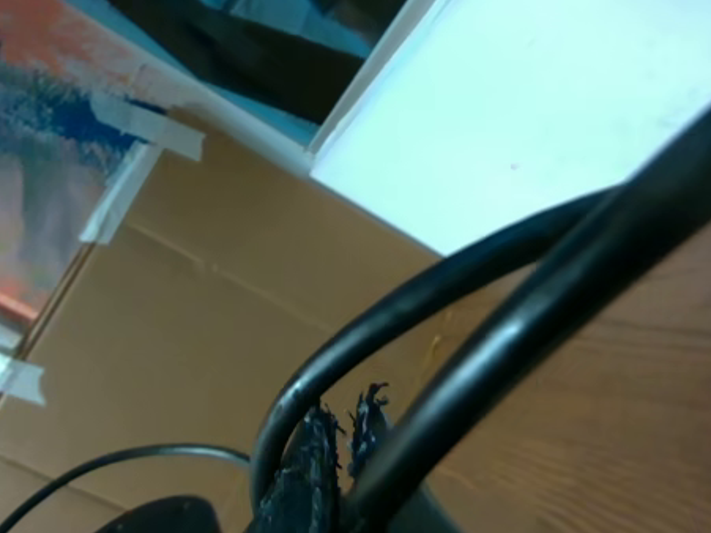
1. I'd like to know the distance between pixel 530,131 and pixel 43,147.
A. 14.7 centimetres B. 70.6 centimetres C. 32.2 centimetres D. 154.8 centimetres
B. 70.6 centimetres
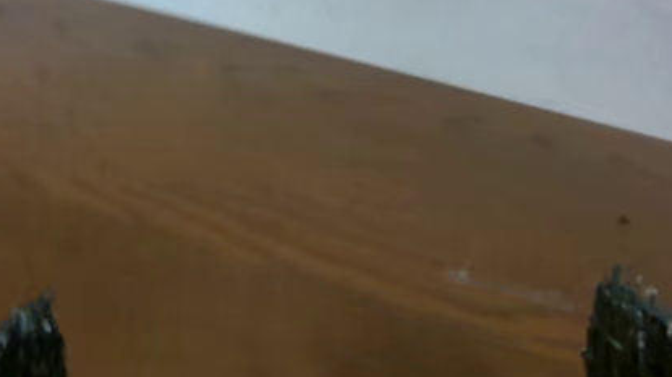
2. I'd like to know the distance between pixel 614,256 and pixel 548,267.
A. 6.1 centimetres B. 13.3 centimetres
A. 6.1 centimetres
